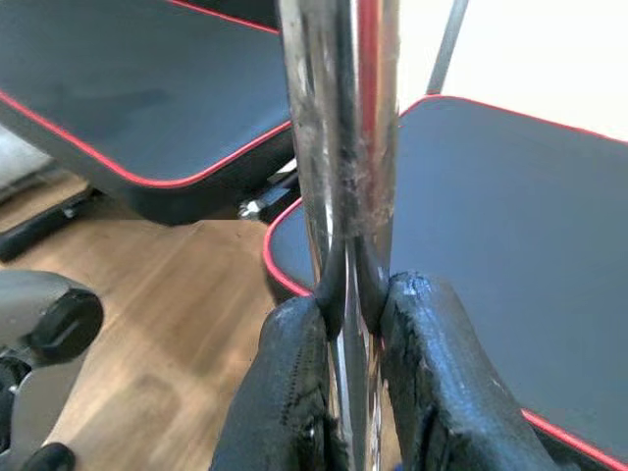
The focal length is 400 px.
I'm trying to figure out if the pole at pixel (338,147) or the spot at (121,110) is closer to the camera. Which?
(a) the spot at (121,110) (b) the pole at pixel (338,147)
b
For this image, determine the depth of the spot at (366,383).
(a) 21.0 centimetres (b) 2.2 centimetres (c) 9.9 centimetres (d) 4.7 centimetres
c
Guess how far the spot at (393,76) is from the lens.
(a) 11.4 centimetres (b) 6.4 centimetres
b
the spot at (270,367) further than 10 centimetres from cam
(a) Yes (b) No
b
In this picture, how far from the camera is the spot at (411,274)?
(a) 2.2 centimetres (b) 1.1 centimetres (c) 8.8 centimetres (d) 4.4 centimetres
c
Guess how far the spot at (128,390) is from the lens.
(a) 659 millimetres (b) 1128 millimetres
a
